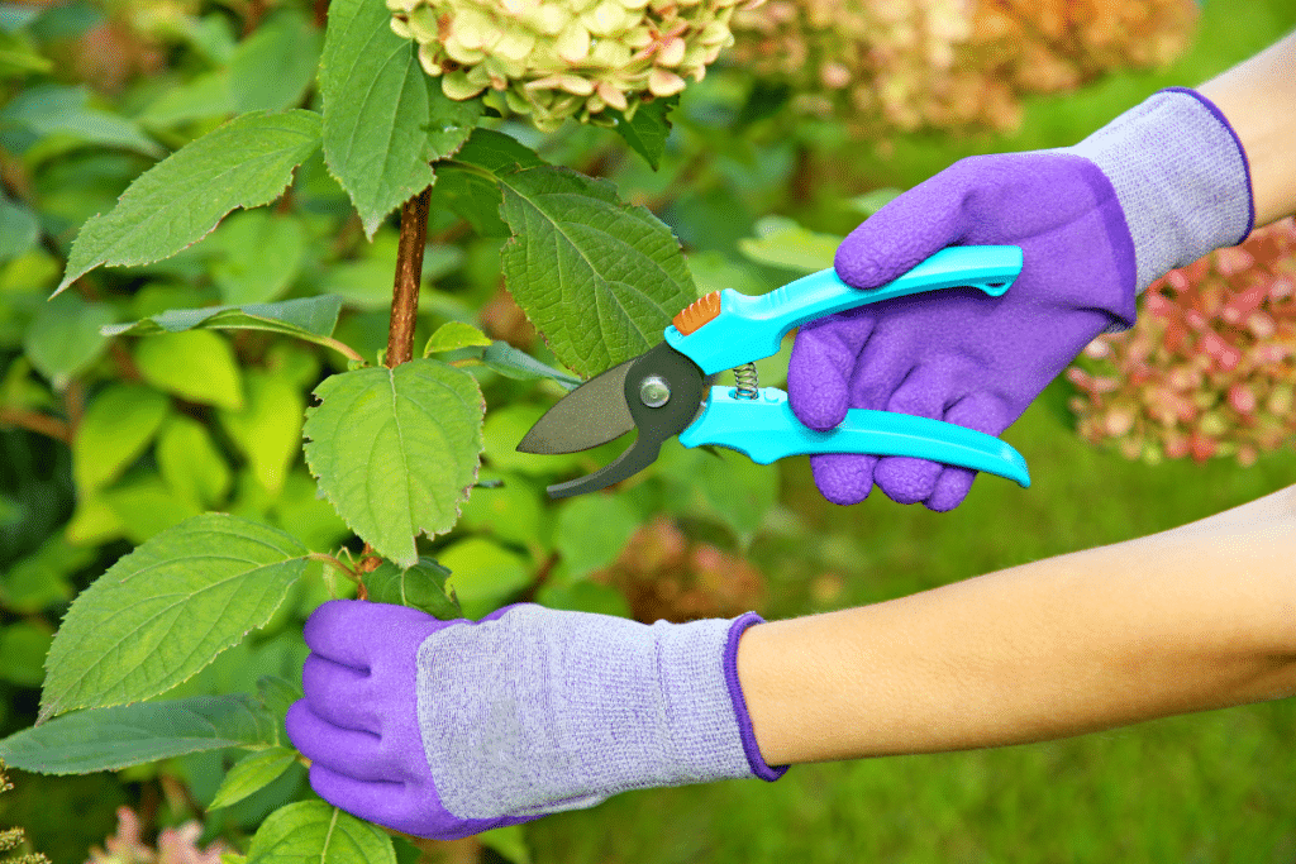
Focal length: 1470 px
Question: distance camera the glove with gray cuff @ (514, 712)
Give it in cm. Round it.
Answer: 56cm

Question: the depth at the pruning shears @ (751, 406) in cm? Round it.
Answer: 57cm

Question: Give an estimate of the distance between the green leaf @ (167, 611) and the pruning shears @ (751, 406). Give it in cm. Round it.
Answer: 23cm

